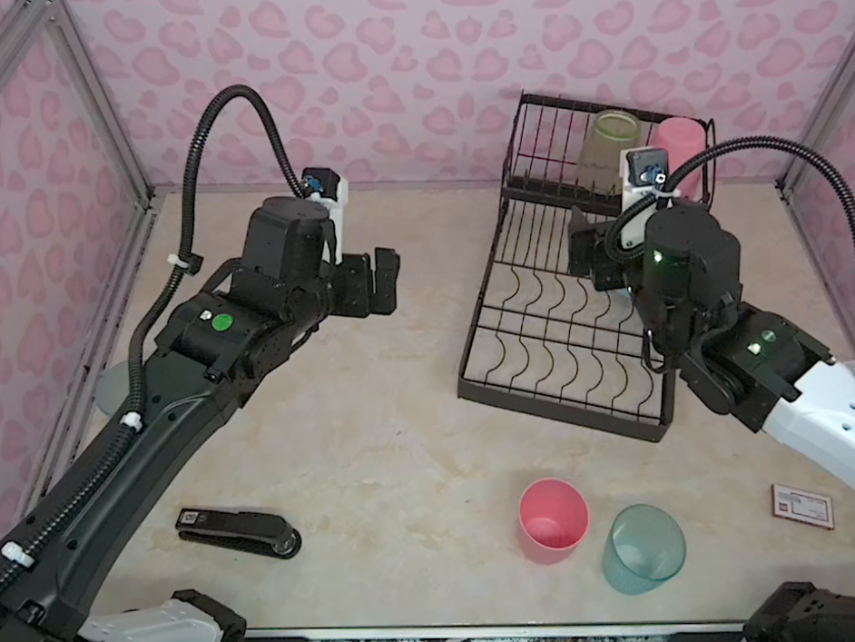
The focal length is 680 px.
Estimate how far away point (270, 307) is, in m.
0.553
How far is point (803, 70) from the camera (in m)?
1.084
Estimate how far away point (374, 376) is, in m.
0.988
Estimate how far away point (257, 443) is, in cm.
92.6
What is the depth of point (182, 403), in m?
0.473
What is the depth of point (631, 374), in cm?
96.7
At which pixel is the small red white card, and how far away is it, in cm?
(783, 501), 85.9 cm
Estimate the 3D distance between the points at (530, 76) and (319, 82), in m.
0.339
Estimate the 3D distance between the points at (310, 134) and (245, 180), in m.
0.174
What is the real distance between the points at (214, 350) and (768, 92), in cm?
100.4
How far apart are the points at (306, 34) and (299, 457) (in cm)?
62.0
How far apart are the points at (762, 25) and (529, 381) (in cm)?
64.2
